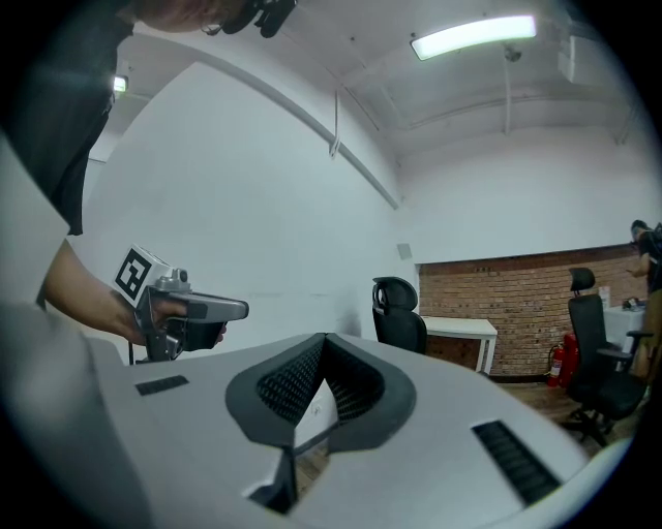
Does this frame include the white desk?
Yes.

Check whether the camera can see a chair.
Yes.

